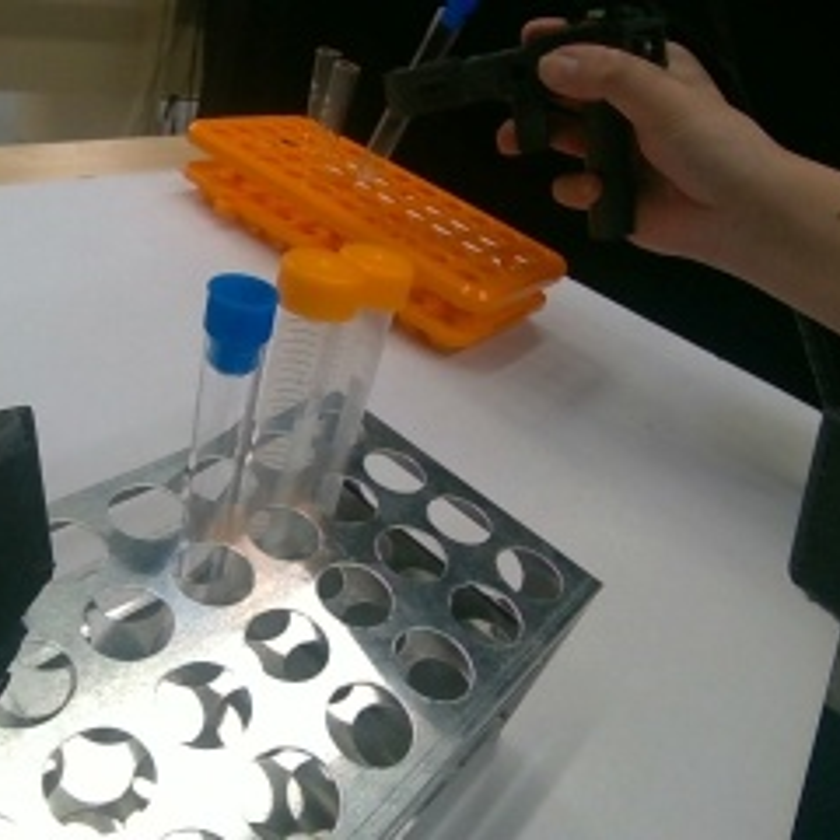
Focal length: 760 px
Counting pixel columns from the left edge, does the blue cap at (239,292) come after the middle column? no
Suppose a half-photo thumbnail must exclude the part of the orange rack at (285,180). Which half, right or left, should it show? right
